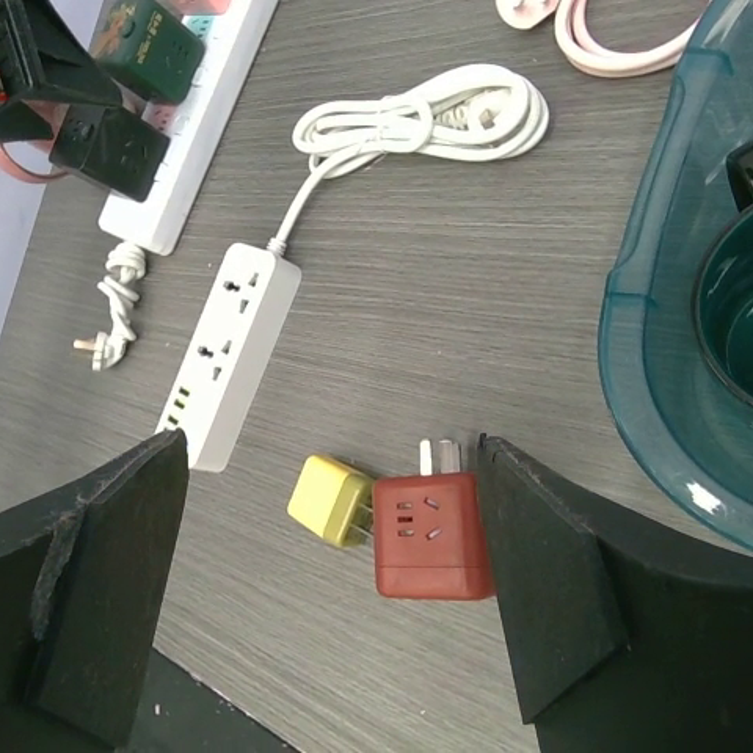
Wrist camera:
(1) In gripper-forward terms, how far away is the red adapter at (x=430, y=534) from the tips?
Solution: about 1.8 inches
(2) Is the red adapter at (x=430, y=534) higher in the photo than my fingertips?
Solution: no
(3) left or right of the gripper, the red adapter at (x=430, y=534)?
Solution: right
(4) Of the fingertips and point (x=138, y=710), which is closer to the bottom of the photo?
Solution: point (x=138, y=710)
